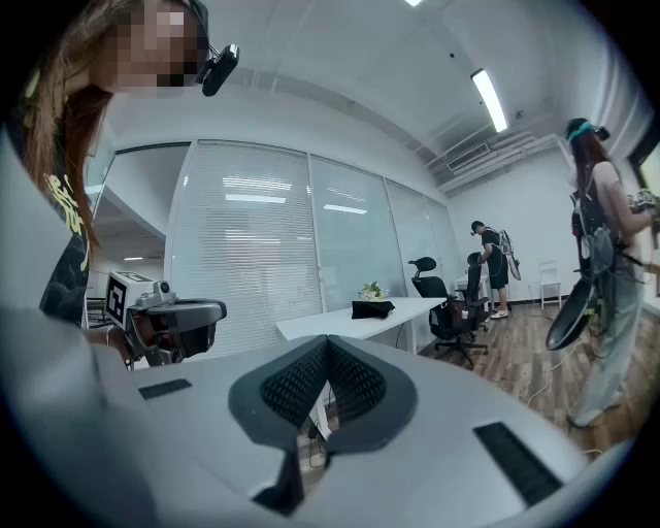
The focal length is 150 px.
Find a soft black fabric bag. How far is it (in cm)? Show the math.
Location: (371, 308)
Edges: (352, 310), (394, 308)
Apparent size = sqrt((394 - 352)^2 + (310 - 308)^2) = 42 px
Real size: about 27.1 cm
Depth = focal length * real size / apparent size = 150 * 27.1 / 42 = 96.8 cm
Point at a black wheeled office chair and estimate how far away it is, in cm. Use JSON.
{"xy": [446, 324], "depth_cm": 124.6}
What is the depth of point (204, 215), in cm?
91.8
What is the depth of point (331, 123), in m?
1.752
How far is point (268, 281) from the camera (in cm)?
106.8
